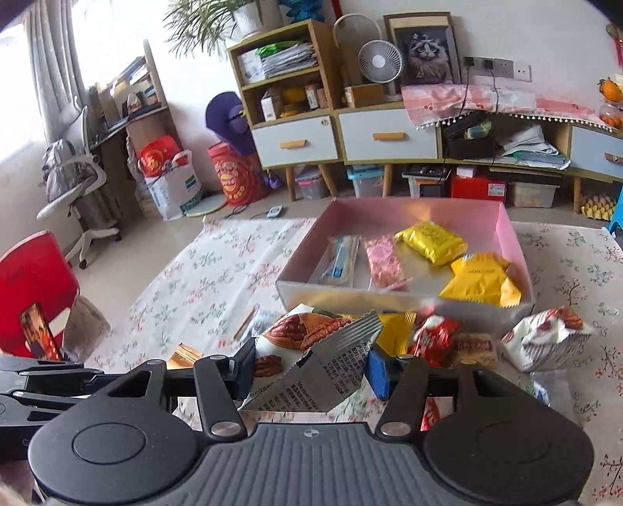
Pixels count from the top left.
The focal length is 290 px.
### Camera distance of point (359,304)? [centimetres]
~26.6 centimetres

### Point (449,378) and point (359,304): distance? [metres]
~0.186 metres

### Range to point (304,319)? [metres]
~0.128 metres

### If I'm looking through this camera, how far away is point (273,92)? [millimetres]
~1062 millimetres

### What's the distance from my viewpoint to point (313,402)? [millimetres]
~115 millimetres

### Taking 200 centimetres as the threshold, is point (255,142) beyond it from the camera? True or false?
False

